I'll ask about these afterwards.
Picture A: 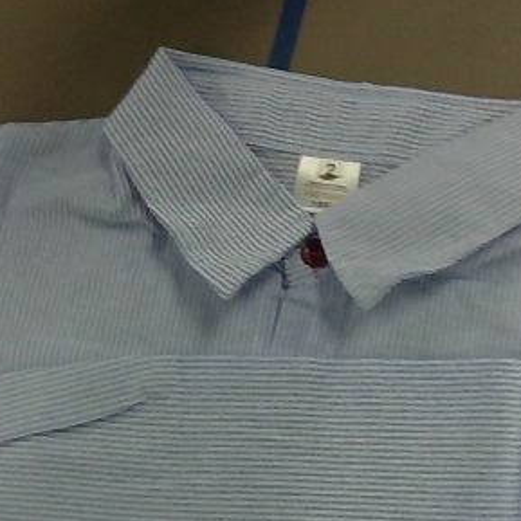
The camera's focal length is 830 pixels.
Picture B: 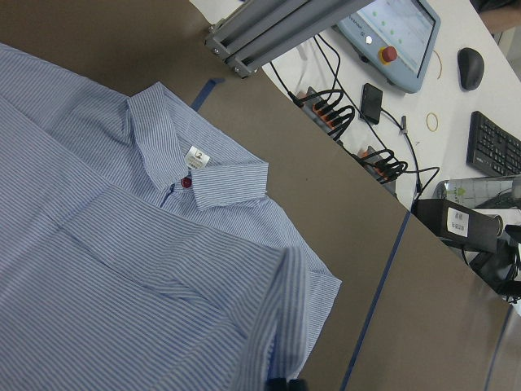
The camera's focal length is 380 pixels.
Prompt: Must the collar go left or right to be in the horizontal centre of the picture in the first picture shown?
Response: left

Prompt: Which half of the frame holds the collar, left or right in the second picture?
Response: left

